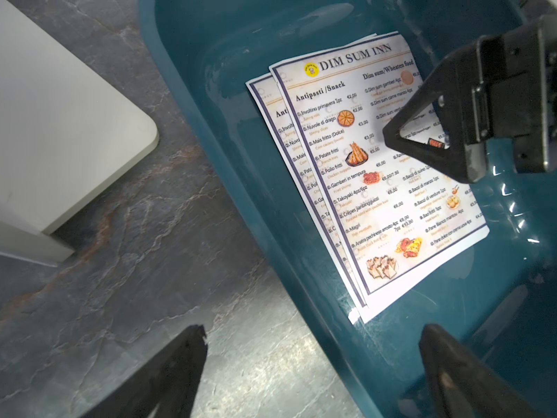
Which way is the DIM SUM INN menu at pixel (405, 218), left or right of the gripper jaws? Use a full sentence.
The lateral correction needed for the DIM SUM INN menu at pixel (405, 218) is to the right.
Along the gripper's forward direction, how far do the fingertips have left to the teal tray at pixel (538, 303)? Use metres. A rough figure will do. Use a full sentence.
The axial distance from the jaws to the teal tray at pixel (538, 303) is 0.09 m.
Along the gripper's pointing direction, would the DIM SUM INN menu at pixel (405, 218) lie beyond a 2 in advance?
yes
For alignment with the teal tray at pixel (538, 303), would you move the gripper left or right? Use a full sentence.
In this image, the teal tray at pixel (538, 303) sits on the gripper's right.
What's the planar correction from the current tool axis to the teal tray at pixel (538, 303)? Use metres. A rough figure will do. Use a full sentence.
In the gripper's own frame, pointing the fingers straight at the teal tray at pixel (538, 303) calls for a shift of 0.21 m to the right and 0.08 m down.
